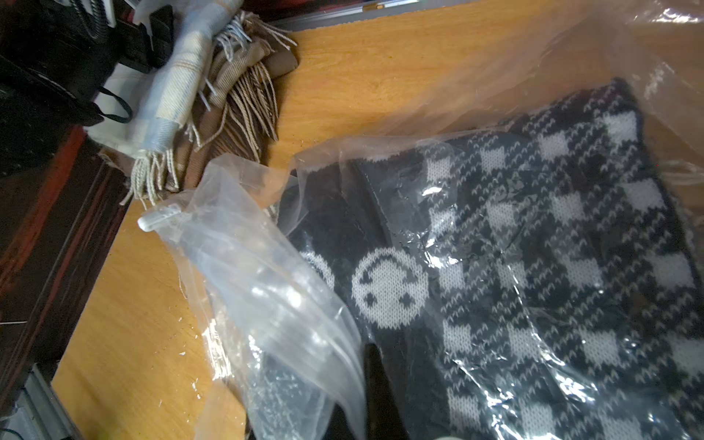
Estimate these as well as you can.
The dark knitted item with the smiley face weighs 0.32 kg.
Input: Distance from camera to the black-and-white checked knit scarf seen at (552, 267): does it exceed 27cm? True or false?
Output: False.
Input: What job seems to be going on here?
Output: A knitted item seems to be getting packed into, or taken out of, a clear plastic bag.
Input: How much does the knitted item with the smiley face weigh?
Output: 0.32 kg
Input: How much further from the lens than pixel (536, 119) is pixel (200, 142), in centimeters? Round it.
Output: 14cm.
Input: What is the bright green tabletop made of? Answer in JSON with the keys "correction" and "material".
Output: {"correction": "The tabletop is not green; it is a yellowish brown", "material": "it looks like wood"}
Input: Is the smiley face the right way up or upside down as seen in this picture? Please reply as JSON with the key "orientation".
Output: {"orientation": "upside down"}
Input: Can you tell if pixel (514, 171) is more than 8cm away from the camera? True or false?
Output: True.
